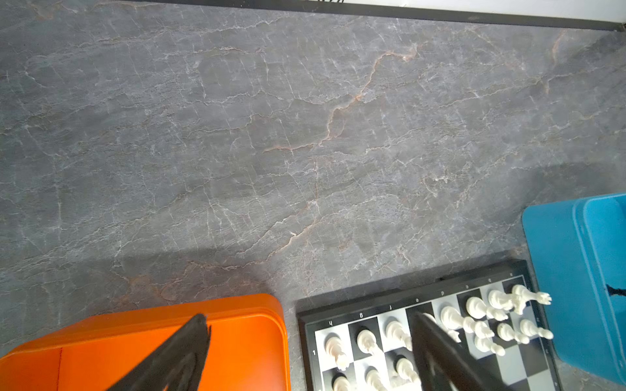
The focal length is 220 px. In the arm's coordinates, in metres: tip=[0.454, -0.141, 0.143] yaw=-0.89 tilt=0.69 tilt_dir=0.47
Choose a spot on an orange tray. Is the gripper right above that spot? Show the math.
Orange tray: at (81, 357)
Spot straight below the gripper: (286, 281)
Gap right in the image: about -0.169 m
Gap up in the image: about -0.053 m
Image right, in the arm's axes = (cos(yaw), sin(yaw)) = (cos(-0.89), sin(-0.89)) = (0.629, -0.777)
Image up, in the arm's axes = (-sin(yaw), cos(yaw)) = (0.777, 0.629)
Move = gap right * image right + gap up * image up = -0.169 * (0.629, -0.777) + (-0.053) * (0.777, 0.629) = (-0.147, 0.098) m
Target = tip + move = (0.454, -0.141) + (-0.147, 0.098) = (0.307, -0.043) m
Length of the move = sqrt((-0.147)^2 + 0.098^2) = 0.177 m
Lined up (within 0.02 m)? 0.177 >= 0.02, so no
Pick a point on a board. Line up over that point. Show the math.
Board: at (525, 368)
Spot straight below the gripper: (286, 281)
Gap right in the image: about 0.259 m
Gap up in the image: about -0.090 m
Image right, in the arm's axes = (cos(yaw), sin(yaw)) = (cos(-0.89), sin(-0.89)) = (0.629, -0.777)
Image up, in the arm's axes = (-sin(yaw), cos(yaw)) = (0.777, 0.629)
Move = gap right * image right + gap up * image up = 0.259 * (0.629, -0.777) + (-0.090) * (0.777, 0.629) = (0.093, -0.258) m
Target = tip + move = (0.454, -0.141) + (0.093, -0.258) = (0.547, -0.399) m
Length of the move = sqrt(0.093^2 + (-0.258)^2) = 0.274 m
Lined up to begin with (within 0.02 m)? 0.274 >= 0.02, so no
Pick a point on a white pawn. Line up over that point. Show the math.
White pawn: at (529, 329)
Spot straight below the gripper: (286, 281)
Gap right in the image: about 0.261 m
Gap up in the image: about -0.051 m
Image right, in the arm's axes = (cos(yaw), sin(yaw)) = (cos(-0.89), sin(-0.89)) = (0.629, -0.777)
Image up, in the arm's axes = (-sin(yaw), cos(yaw)) = (0.777, 0.629)
Move = gap right * image right + gap up * image up = 0.261 * (0.629, -0.777) + (-0.051) * (0.777, 0.629) = (0.125, -0.235) m
Target = tip + move = (0.454, -0.141) + (0.125, -0.235) = (0.579, -0.376) m
Length of the move = sqrt(0.125^2 + (-0.235)^2) = 0.266 m
Lined up to begin with (within 0.02 m)? 0.266 >= 0.02, so no
